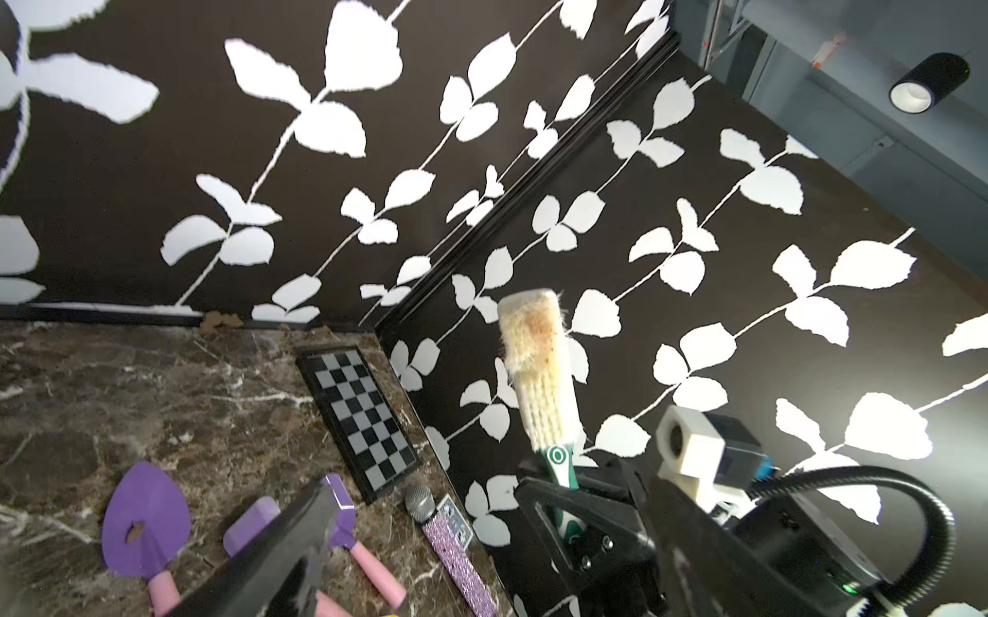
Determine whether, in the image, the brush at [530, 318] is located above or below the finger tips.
Above.

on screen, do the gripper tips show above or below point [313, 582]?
Above.

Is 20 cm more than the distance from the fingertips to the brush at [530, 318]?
Yes.

